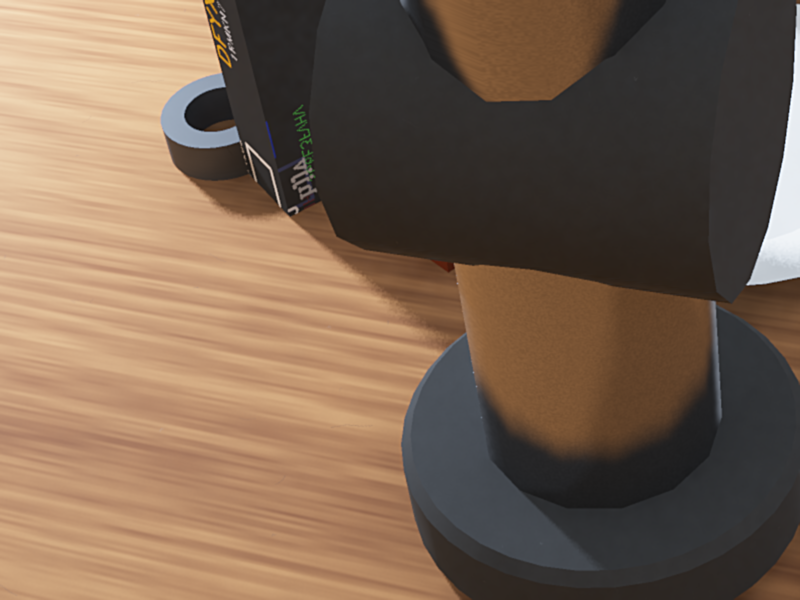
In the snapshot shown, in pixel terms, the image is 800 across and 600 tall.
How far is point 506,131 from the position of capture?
1.788 ft

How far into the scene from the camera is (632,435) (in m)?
0.639

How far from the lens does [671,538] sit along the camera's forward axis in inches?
25.54

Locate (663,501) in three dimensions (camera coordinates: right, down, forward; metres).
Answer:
(0.088, 0.067, 0.660)

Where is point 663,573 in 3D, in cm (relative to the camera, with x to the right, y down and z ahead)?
(8.6, 8.9, 64.3)

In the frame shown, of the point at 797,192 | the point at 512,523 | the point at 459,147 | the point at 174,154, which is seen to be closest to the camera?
the point at 459,147

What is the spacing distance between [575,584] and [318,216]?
0.256 m

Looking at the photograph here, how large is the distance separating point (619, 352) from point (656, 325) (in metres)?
0.014

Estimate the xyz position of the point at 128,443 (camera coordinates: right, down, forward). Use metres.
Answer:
(-0.105, 0.056, 0.766)

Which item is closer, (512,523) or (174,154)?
(512,523)

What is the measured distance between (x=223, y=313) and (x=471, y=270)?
0.222 metres

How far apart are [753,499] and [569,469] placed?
0.063m

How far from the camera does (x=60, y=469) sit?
76.1 centimetres

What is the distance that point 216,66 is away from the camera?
3.069 ft

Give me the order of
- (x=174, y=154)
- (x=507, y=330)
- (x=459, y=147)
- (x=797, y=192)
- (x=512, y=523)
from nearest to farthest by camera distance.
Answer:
(x=459, y=147) → (x=507, y=330) → (x=512, y=523) → (x=797, y=192) → (x=174, y=154)

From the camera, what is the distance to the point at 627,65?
531 millimetres

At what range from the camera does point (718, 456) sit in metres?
0.671

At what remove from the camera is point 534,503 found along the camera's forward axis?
0.668 meters

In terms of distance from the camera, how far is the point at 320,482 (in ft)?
2.416

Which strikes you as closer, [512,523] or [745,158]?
[745,158]

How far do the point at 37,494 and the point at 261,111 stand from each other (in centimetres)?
18.1

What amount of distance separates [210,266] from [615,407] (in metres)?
0.258

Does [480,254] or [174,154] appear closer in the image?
[480,254]
